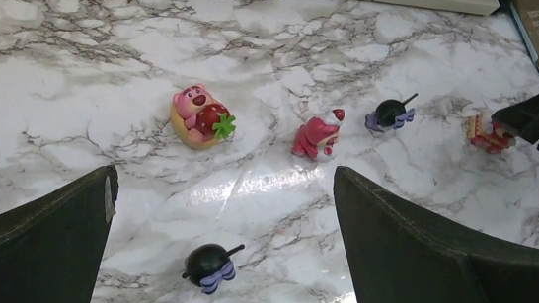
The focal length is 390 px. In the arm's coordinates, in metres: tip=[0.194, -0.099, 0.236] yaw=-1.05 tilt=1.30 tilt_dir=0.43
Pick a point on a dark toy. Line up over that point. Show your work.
Dark toy: pixel (390, 114)
Going straight down, the gripper lands at: (156, 242)
Error right in the picture ≈ 0.238 m
Error up in the picture ≈ 0.140 m
Picture right, in the arm's axes = (cos(yaw), sin(yaw)) = (cos(-1.05), sin(-1.05)) = (0.498, -0.867)
Picture up, in the arm's axes = (-sin(yaw), cos(yaw)) = (0.867, 0.498)
Move = error right × picture right + error up × picture up = 0.238 × (0.498, -0.867) + 0.140 × (0.867, 0.498) = (0.240, -0.137) m
Goal = tip + move = (0.194, -0.099) + (0.240, -0.137) = (0.434, -0.236) m
Distance to move = √(0.240² + (-0.137)²) = 0.276 m
Lined up already (within 0.02 m)? 0.276 ≥ 0.02, so no
